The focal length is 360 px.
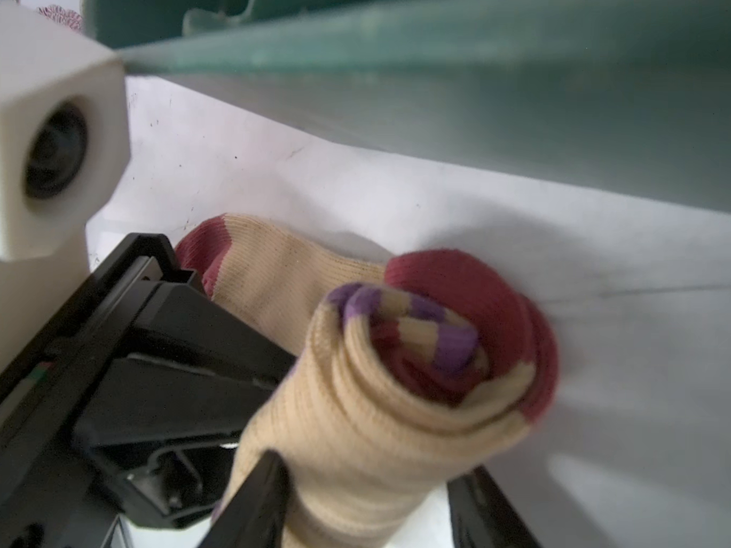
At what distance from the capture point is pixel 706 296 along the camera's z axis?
75 millimetres

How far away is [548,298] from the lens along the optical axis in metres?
0.10

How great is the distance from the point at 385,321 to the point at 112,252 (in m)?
0.11

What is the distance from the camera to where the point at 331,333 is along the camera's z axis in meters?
0.08

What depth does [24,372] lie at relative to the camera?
0.312 ft

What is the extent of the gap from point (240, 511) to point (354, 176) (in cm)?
10.5

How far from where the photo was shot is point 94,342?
0.10 metres

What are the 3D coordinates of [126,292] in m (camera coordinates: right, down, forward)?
(-0.077, 0.005, 0.116)

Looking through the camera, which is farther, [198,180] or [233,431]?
[198,180]

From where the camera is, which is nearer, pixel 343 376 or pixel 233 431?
pixel 343 376

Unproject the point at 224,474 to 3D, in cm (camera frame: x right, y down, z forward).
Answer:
(-4.8, 6.3, 12.4)

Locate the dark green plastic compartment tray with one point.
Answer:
(586, 93)

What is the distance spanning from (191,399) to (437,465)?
0.212 ft

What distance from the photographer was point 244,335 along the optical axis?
0.374ft

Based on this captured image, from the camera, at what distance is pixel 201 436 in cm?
9.8

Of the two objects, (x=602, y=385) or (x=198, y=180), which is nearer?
(x=602, y=385)

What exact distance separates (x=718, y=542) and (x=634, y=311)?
0.04m

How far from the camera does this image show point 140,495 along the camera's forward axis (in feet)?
0.34
